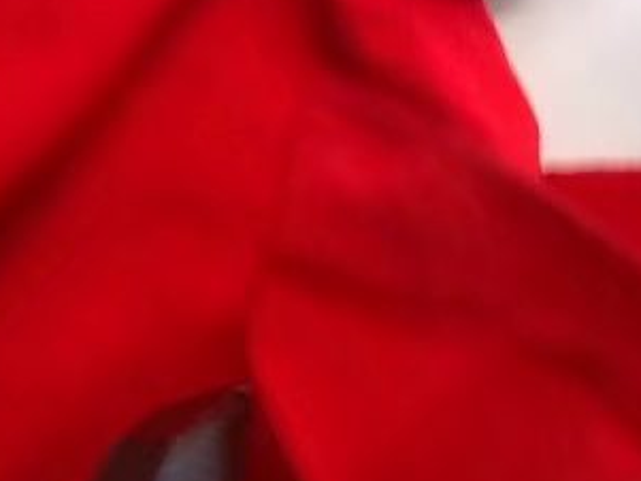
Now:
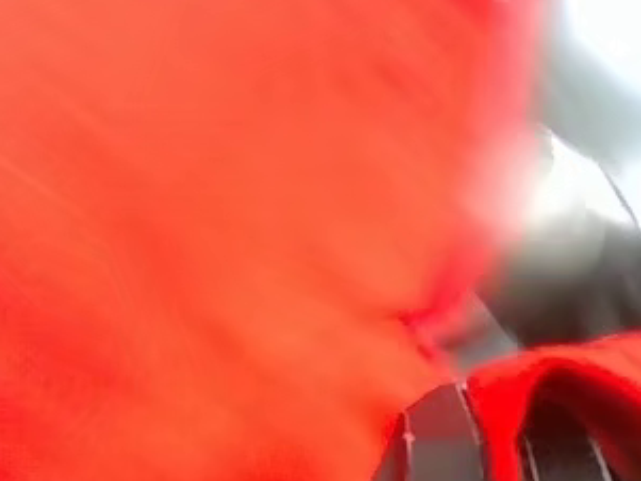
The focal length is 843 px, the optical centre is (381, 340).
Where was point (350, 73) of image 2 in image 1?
out of view
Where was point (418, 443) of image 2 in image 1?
moved
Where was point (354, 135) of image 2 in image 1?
out of view
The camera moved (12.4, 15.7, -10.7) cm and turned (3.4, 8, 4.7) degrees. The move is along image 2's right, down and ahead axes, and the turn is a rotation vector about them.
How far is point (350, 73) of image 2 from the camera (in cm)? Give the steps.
In image 1: out of view, so can't triangulate
Depth by eye ≈ 20.7 cm
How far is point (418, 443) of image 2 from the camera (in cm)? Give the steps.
In image 1: it moved, so can't triangulate
Depth by eye ≈ 7.6 cm
